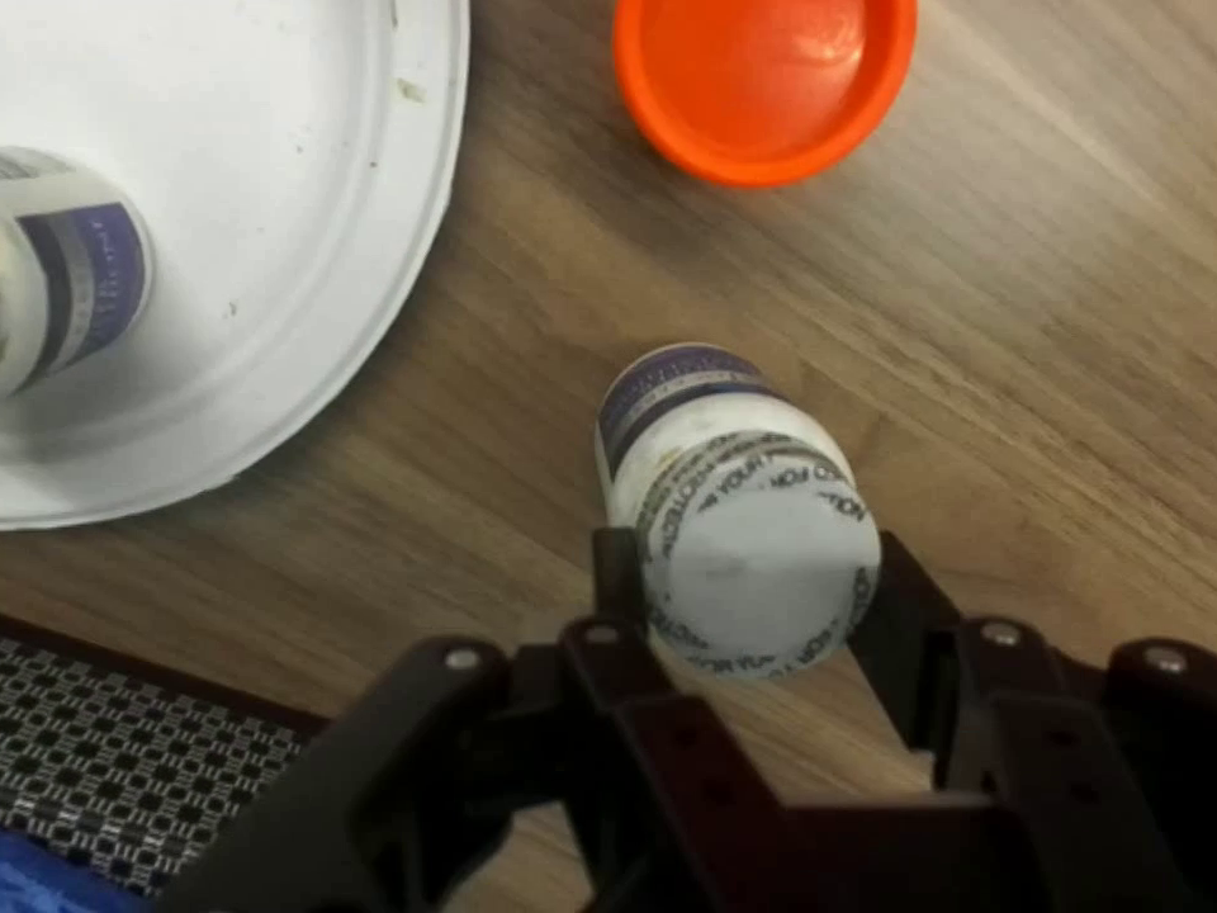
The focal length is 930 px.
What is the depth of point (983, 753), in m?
0.103
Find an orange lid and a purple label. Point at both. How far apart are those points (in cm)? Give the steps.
Orange lid: pixel (757, 77), depth: about 16.2 cm
Purple label: pixel (86, 242), depth: about 18.0 cm
Gap in the image plane: about 12.9 cm
Depth gap = 18.0 - 16.2 = 1.8 cm
Straight-line distance = sqrt(gap in the image plane^2 + depth gap^2) = sqrt(12.9^2 + 1.8^2) = 13.0 cm
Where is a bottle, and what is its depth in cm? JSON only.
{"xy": [729, 483], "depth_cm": 14.6}
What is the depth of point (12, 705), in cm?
20.9
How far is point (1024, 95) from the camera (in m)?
0.215
